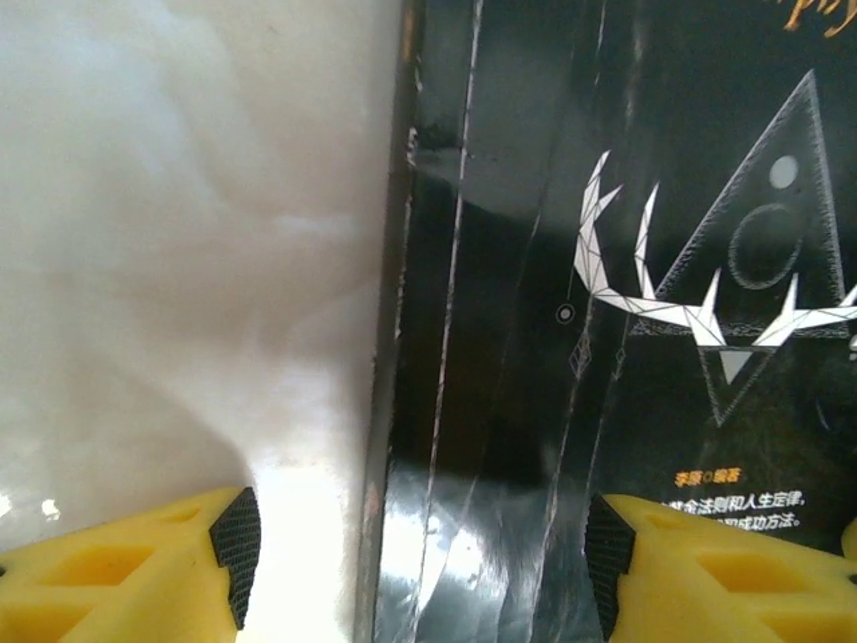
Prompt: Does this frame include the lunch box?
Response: No

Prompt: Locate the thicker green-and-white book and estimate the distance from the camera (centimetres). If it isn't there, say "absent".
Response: absent

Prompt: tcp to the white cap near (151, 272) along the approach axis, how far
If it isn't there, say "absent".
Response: absent

Prompt: Do you have the black book in sight?
Response: Yes

